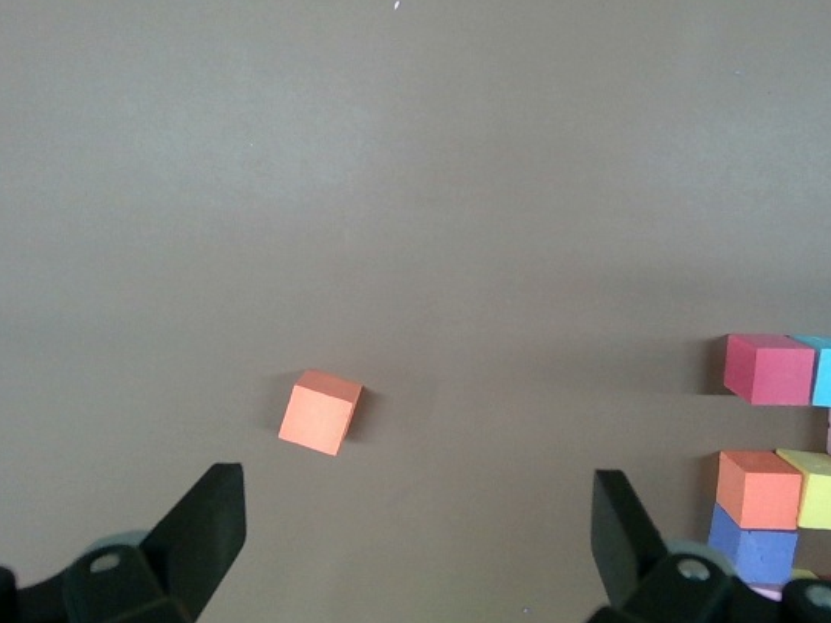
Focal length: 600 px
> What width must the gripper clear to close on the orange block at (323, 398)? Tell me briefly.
The real width of the orange block at (323, 398) is roughly 2.5in.
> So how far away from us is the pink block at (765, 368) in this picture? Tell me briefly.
The pink block at (765, 368) appears at a camera distance of 23.1in.
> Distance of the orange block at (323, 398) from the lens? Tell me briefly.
From the lens, the orange block at (323, 398) is about 23.5in away.
